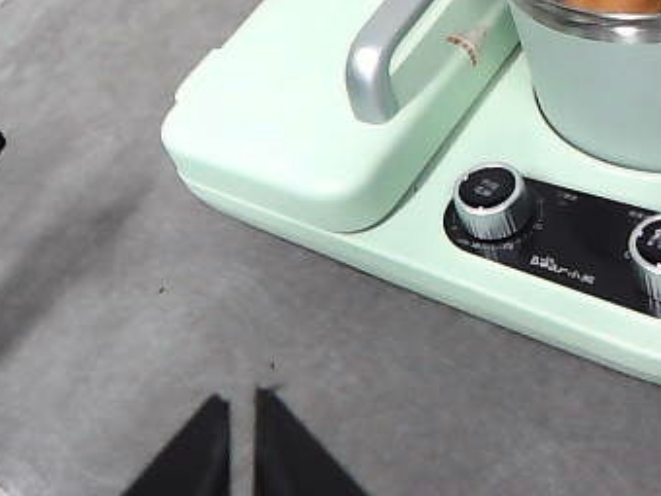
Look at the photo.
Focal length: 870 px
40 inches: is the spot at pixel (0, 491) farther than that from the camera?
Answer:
no
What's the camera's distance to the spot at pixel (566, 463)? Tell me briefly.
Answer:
I'd say 16.0 inches.
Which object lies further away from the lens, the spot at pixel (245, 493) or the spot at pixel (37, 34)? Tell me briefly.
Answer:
The spot at pixel (37, 34).
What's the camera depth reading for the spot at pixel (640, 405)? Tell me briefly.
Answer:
The depth is 16.2 inches.
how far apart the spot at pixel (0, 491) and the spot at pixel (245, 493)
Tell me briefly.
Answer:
6.5 inches or so.
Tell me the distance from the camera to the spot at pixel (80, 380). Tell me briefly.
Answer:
21.3 inches or so.
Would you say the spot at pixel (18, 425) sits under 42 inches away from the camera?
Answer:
yes
